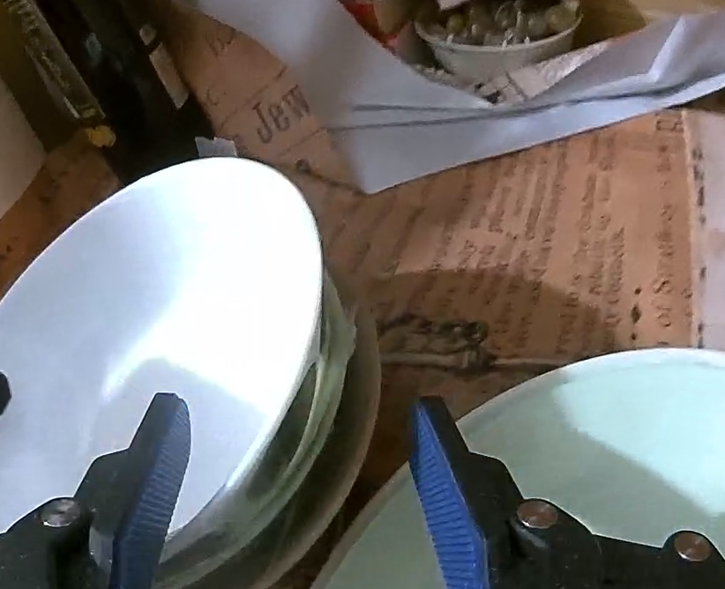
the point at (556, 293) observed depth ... 209 mm
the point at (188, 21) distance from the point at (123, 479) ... 285 mm
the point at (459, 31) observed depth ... 294 mm
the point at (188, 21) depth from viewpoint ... 282 mm
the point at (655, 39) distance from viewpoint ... 257 mm
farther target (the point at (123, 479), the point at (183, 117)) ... The point at (183, 117)
